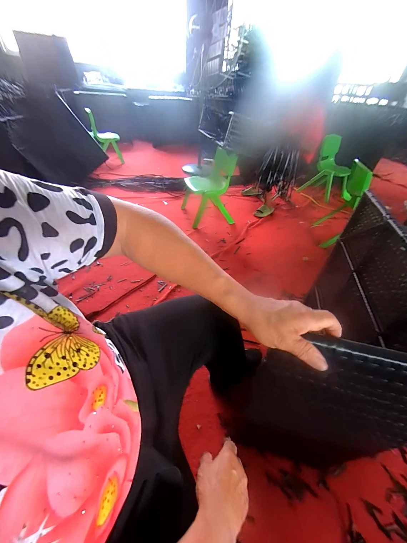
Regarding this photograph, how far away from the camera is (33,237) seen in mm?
188

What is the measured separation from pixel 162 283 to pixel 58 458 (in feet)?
3.348

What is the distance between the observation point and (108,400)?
232mm

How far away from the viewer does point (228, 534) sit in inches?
9.77

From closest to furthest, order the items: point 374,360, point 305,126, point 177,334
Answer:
point 374,360, point 177,334, point 305,126

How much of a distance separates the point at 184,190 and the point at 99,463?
223.0 cm

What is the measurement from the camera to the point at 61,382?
182 mm

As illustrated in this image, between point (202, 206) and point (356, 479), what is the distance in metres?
1.545

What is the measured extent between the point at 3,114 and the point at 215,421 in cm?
277.8

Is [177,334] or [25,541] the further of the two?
[177,334]

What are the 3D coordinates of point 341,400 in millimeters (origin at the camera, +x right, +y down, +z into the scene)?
(219, 206, 336)

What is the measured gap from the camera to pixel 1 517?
0.133m

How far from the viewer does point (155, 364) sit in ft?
1.319

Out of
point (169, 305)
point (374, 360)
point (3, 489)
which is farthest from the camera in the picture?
point (169, 305)

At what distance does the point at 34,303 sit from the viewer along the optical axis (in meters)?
0.196

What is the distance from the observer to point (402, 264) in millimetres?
486

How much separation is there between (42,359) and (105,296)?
0.991 m

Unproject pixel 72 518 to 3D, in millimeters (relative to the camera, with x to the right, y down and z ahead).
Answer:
(-103, 193, 166)

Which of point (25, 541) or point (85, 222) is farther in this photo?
point (85, 222)

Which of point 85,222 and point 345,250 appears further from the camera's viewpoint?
point 345,250

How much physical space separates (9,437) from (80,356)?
7.2 cm

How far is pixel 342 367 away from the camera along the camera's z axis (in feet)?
0.902

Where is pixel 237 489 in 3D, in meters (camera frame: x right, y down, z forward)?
(0.047, 0.299, 0.291)
